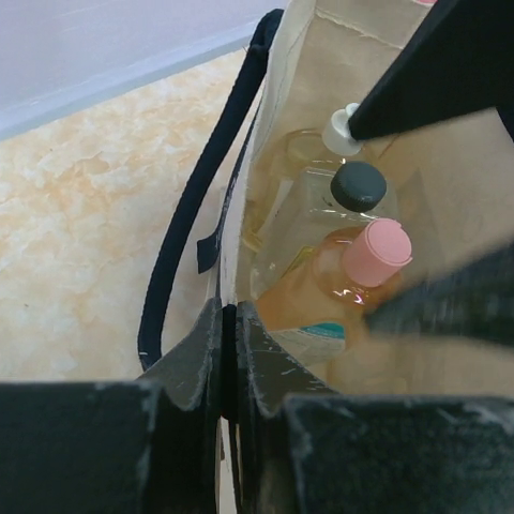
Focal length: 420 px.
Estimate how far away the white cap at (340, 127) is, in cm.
30.1
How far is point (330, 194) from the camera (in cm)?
28.6
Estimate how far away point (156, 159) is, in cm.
47.9
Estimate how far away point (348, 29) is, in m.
0.275
